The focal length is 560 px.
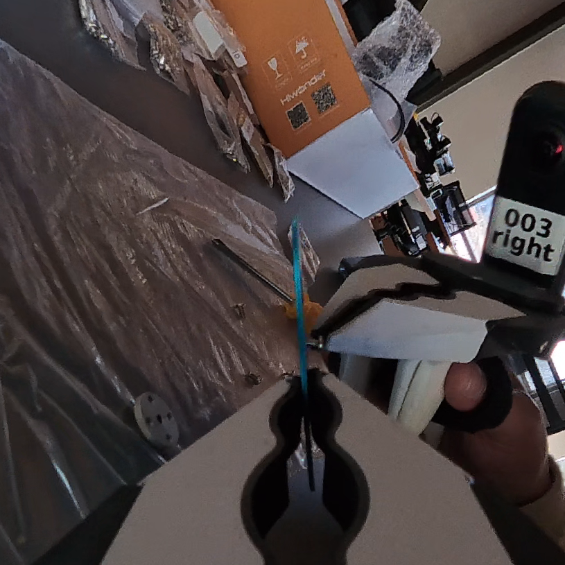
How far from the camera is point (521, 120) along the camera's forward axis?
0.878 feet

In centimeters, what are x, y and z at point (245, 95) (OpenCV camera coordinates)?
(-2.7, -13.2, 48.8)

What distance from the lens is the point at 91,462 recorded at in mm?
153

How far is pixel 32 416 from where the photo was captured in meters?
0.145

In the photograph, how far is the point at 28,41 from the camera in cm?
24.6

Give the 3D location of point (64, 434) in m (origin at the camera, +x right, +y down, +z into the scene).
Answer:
(-0.060, 0.043, 0.150)

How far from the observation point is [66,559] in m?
0.075

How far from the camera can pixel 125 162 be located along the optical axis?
10.41 inches

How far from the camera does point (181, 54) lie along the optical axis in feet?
1.343

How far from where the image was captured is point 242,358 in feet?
0.885

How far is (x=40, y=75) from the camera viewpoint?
0.235 metres
